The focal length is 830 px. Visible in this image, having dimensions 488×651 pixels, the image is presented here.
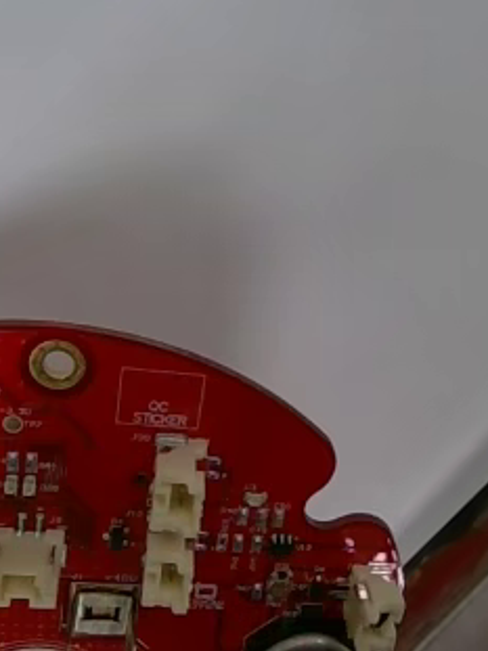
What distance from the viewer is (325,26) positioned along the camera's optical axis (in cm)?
11.9

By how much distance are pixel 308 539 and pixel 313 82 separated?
66mm

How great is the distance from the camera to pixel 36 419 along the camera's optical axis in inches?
3.90

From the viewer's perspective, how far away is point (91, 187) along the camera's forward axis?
0.122 metres

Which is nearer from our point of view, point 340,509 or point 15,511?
point 15,511

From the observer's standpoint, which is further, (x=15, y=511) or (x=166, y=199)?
(x=166, y=199)

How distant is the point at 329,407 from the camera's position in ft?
0.479

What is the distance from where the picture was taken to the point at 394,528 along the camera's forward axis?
161mm

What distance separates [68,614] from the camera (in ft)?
0.359

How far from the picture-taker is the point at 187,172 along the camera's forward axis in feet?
0.407

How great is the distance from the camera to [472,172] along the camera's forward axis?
0.439ft

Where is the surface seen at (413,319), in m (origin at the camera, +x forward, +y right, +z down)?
(0.143, 0.030, -0.001)

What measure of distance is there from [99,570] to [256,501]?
22 mm

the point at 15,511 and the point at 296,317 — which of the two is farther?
the point at 296,317

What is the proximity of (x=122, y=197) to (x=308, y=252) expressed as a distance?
3.1 cm

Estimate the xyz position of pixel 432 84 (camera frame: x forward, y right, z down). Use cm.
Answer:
(12.6, 3.0, -3.8)
